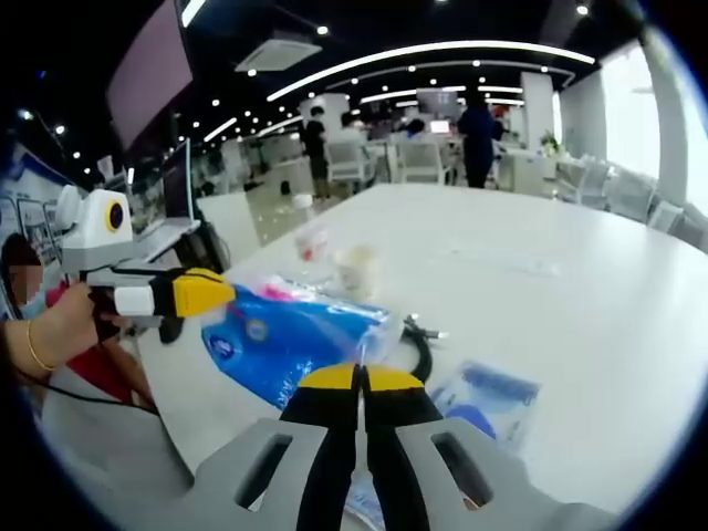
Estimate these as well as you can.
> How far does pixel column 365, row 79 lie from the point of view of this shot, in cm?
That's 388.1 cm.
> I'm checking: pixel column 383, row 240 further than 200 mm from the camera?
Yes.
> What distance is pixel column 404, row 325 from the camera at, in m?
Estimated at 0.321 m.
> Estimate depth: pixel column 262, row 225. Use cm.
That's 333.0 cm.
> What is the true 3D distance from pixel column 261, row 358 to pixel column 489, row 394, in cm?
Looks like 22.8 cm.
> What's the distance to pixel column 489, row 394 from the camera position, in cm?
It's 19.4 cm away.
